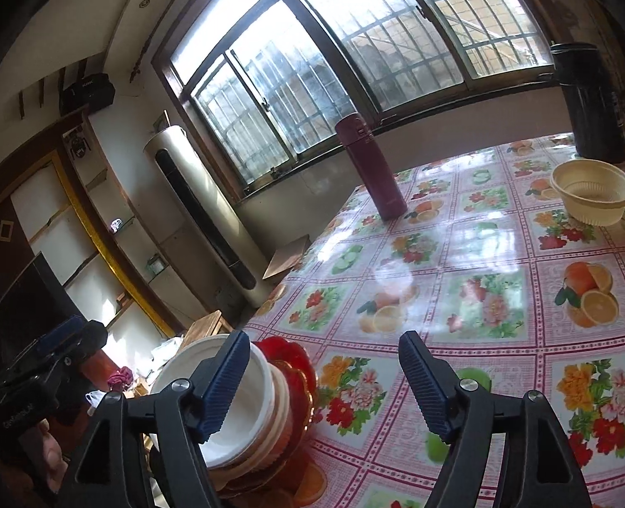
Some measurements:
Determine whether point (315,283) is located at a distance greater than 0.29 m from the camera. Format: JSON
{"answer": true}
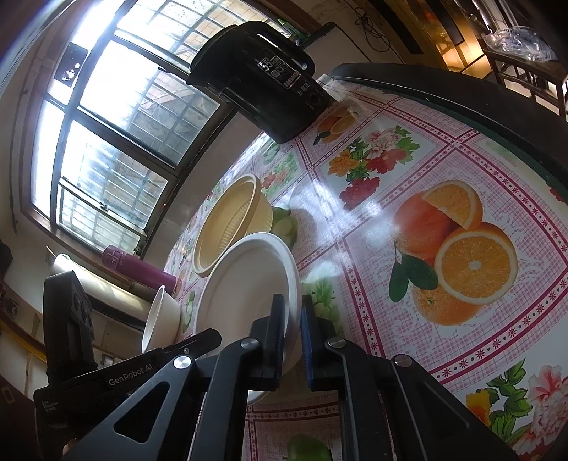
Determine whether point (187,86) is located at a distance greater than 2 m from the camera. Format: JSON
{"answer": false}
